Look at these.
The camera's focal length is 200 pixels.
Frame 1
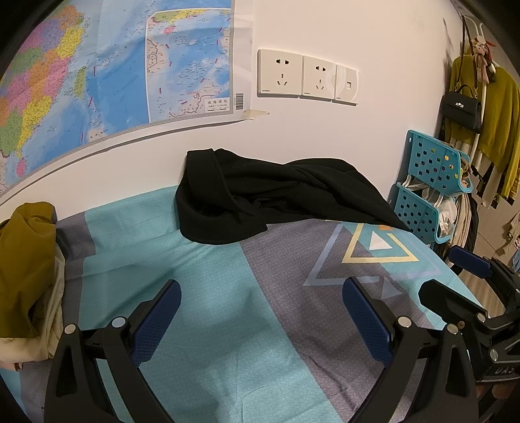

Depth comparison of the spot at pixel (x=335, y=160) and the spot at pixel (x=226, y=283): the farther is the spot at pixel (x=335, y=160).
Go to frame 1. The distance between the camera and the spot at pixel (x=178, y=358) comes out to 16.0 cm.
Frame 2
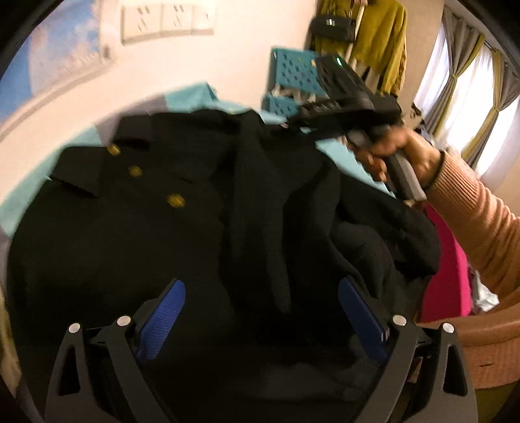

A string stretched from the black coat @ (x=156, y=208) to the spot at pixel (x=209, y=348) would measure 13.4 cm.
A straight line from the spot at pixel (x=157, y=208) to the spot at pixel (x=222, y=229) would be 6.9 cm long.
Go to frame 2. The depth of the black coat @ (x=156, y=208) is 17.7 cm.
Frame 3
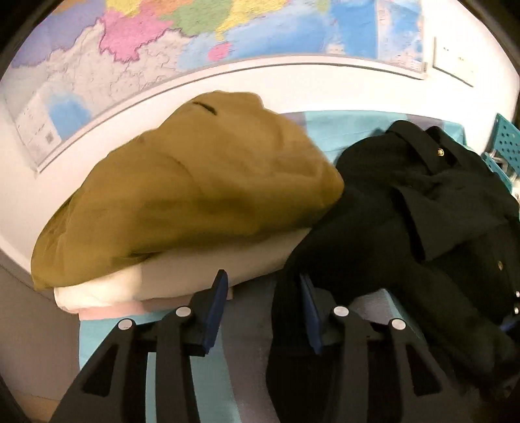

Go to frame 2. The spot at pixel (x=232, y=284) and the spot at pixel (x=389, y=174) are 18.9 cm apart.
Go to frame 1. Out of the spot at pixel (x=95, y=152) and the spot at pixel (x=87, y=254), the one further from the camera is the spot at pixel (x=87, y=254).
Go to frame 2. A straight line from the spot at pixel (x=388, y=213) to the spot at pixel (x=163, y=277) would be 24.3 cm long.
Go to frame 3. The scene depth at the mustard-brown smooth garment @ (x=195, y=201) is 14.3 cm.
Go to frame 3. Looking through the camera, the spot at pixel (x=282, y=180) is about 15.4 cm away.
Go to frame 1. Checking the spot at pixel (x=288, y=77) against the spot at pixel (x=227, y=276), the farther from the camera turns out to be the spot at pixel (x=288, y=77).
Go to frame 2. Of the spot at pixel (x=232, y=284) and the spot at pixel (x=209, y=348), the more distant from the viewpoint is the spot at pixel (x=232, y=284).
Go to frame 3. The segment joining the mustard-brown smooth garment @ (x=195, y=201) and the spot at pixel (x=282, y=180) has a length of 6.9 cm.
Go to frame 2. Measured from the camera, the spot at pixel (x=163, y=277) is 13.9 cm away.
